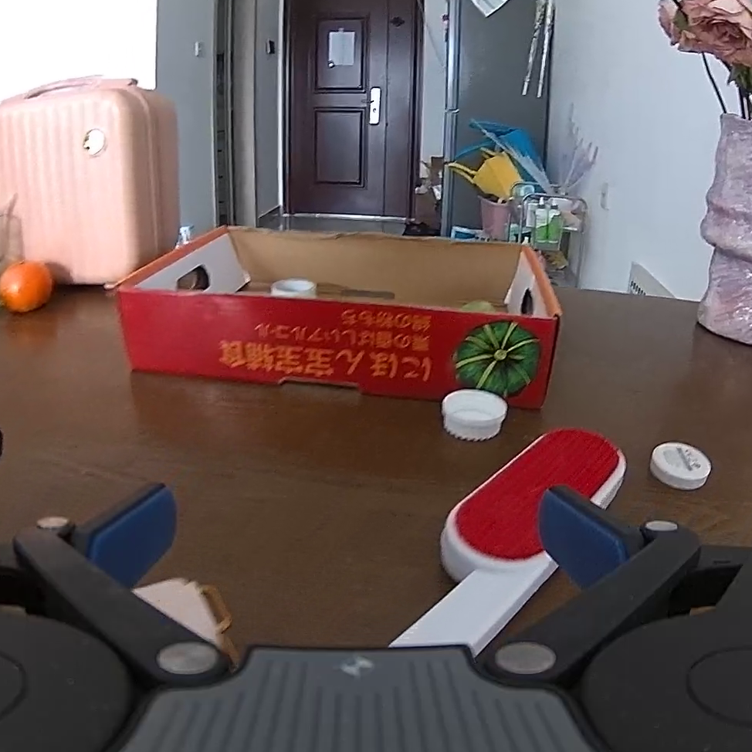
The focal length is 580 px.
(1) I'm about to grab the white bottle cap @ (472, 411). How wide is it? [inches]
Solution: 1.6 in
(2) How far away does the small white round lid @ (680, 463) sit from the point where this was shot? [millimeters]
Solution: 313 mm, roughly.
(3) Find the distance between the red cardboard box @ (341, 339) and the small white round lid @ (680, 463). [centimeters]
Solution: Around 23.9 cm, point to point.
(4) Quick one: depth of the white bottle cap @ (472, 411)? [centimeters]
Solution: Roughly 36.0 cm.
